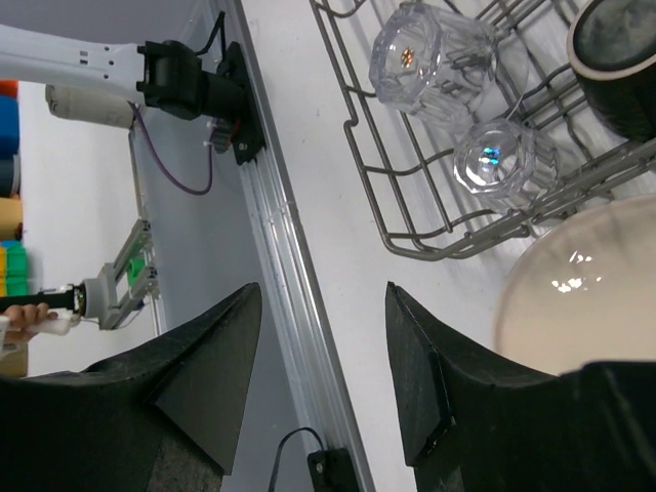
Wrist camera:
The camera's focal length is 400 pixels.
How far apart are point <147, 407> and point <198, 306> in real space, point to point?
72.3 centimeters
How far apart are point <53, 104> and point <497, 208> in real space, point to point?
108.6 centimeters
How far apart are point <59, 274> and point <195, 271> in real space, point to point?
177.3 centimeters
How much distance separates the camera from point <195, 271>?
75.5 centimeters
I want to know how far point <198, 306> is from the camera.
74.4 centimeters
